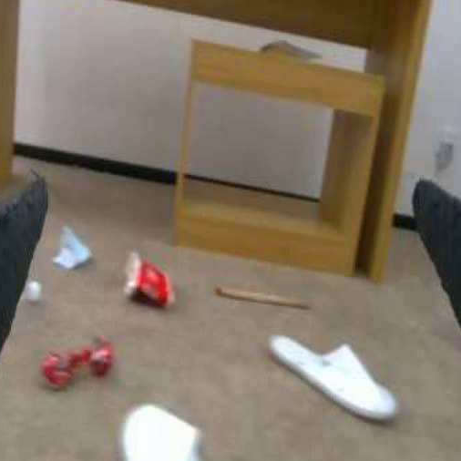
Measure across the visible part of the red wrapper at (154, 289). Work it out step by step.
Real size ≈ 13.0 cm
Opposite edges: (125, 270), (173, 301)
Apparent size = √((173 − 125)² + (301 − 270)²) = 57 px
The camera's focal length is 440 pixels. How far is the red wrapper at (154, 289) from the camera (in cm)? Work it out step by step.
Depth = focal length × real size ÷ apparent size = 440 × 13.0 ÷ 57 = 100.4 cm
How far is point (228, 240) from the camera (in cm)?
137.2
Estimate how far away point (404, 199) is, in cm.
201.9
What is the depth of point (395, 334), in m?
1.108
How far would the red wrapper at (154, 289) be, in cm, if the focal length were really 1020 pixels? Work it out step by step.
Depth = focal length × real size ÷ apparent size = 1020 × 13.0 ÷ 57 = 232.6 cm
